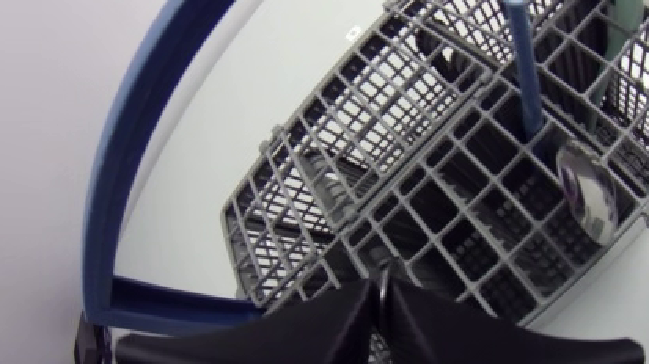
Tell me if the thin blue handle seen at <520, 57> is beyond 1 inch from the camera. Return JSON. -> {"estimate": true}
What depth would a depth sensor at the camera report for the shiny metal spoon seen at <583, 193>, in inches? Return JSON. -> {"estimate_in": 3}
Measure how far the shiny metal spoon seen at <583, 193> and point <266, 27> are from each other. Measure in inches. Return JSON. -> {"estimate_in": 20}
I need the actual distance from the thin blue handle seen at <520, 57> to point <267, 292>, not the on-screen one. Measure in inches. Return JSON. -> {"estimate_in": 6}
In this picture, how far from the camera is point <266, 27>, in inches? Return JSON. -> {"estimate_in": 19}
